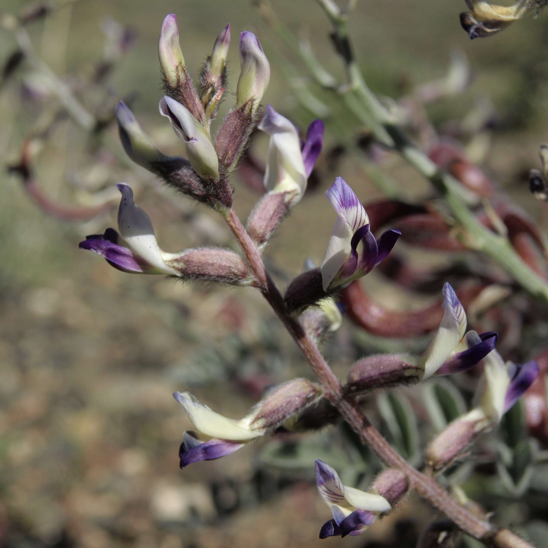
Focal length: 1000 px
Length of the white flower petal at [283, 155] (longest side)? (in cm) Roughly is fine.
~1 cm

